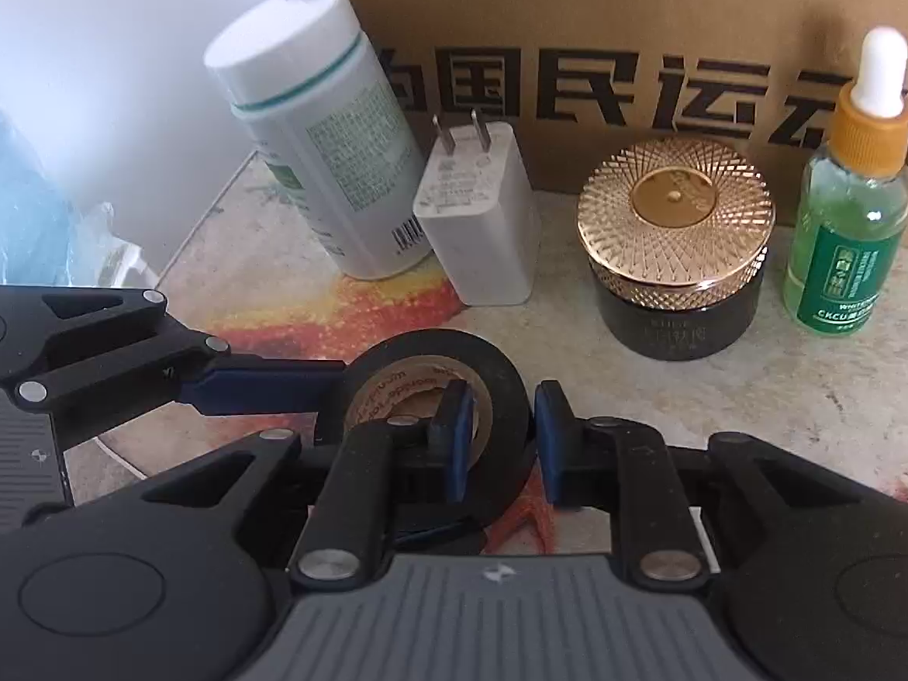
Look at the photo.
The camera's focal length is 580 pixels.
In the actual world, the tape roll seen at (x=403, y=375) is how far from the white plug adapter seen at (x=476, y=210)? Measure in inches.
2.1 in

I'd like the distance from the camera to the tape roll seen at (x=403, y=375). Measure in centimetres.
15.4 cm

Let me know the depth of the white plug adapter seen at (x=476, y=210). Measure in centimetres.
17.0 cm

